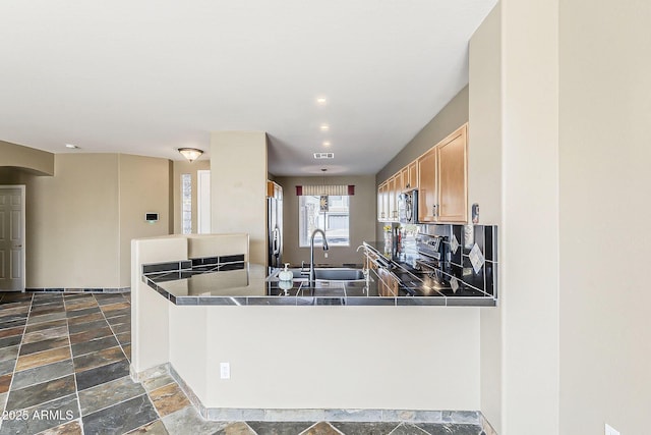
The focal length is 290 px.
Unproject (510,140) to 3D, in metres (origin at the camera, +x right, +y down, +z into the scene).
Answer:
(0.99, -0.42, 1.58)

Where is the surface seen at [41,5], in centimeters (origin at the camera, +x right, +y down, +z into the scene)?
(-155, -115, 160)

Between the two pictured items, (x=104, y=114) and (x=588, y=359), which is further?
(x=104, y=114)

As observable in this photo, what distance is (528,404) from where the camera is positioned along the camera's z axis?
5.20ft

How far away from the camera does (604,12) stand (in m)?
1.33

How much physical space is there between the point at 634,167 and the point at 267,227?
3420 mm

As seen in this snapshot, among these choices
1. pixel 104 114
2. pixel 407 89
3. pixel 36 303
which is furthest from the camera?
pixel 36 303

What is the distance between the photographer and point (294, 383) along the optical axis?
6.70ft

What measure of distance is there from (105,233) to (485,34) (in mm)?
6312

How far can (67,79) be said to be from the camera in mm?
2441

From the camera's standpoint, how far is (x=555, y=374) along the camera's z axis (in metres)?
1.57

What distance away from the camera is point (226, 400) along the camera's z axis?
2.04 m

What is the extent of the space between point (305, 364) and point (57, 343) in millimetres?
3069

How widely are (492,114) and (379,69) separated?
0.99m

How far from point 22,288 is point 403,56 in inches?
286

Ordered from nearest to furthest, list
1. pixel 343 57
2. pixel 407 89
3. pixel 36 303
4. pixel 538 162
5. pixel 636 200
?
pixel 636 200
pixel 538 162
pixel 343 57
pixel 407 89
pixel 36 303

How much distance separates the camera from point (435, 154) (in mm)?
2756

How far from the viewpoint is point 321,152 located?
5.04 m

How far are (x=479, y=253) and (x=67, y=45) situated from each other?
2.99 meters

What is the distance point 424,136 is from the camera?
3680 mm

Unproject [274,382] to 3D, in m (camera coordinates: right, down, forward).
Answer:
(-0.36, 1.14, 2.04)

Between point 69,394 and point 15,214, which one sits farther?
point 15,214
